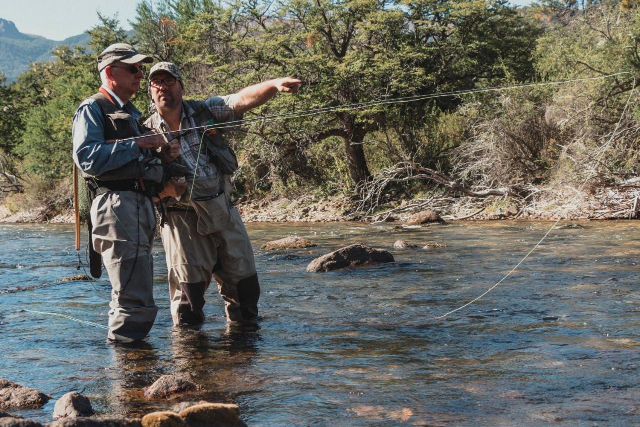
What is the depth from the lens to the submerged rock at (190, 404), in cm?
295.7
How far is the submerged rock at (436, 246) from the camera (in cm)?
1000.8
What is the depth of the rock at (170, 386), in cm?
338.3
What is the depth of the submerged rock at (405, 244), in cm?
1020.3
